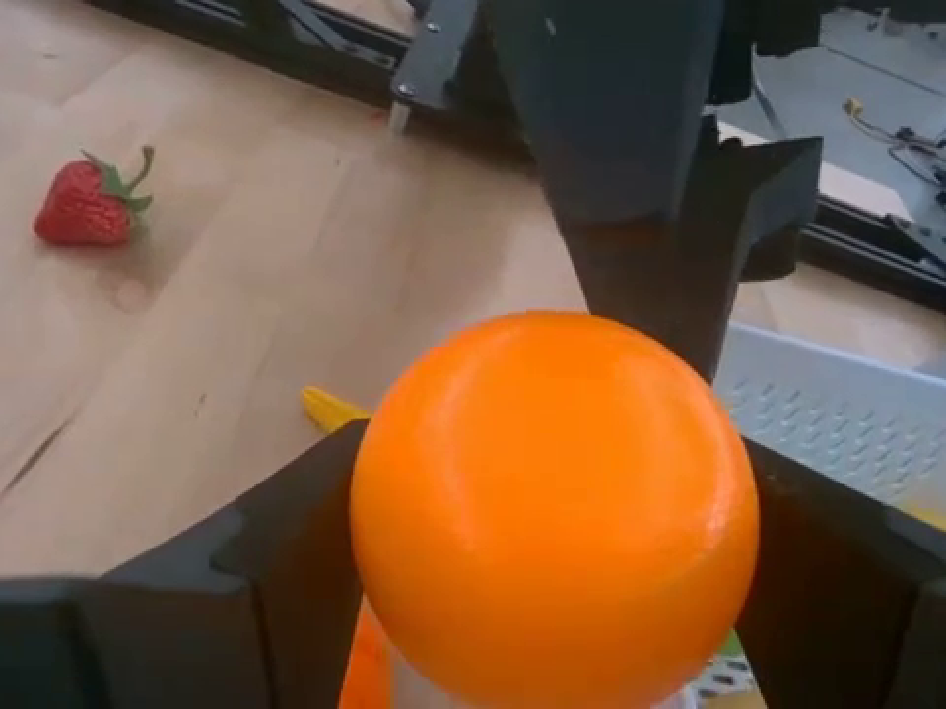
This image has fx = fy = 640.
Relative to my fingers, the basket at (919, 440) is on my right.
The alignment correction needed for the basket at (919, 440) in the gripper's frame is 17.0 cm right and 6.6 cm down.
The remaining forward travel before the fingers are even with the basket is 12.6 cm.
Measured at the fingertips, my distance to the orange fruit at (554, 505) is 4.1 cm.
